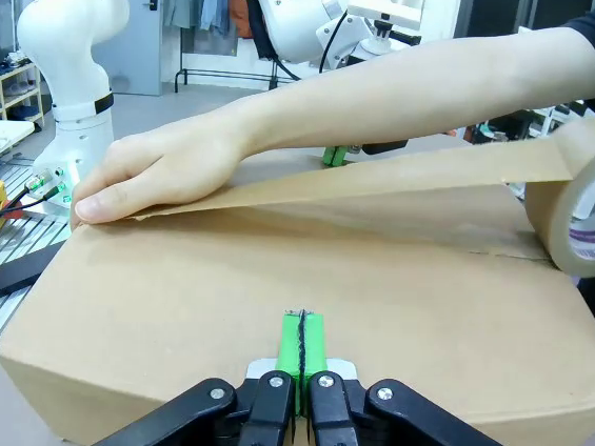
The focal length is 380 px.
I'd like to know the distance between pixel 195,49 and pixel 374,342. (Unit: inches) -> The distance of pixel 195,49 from pixel 374,342 is about 165.3 inches.
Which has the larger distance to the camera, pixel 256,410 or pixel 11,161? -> Depth comparison of pixel 256,410 and pixel 11,161: the farther is pixel 11,161.
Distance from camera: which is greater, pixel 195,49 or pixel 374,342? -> When pixel 195,49 and pixel 374,342 are compared by camera distance, the farther is pixel 195,49.
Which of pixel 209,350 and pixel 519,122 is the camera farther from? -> In this photo, of pixel 209,350 and pixel 519,122, the more distant one is pixel 519,122.
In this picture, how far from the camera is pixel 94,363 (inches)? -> The depth of pixel 94,363 is 5.5 inches.
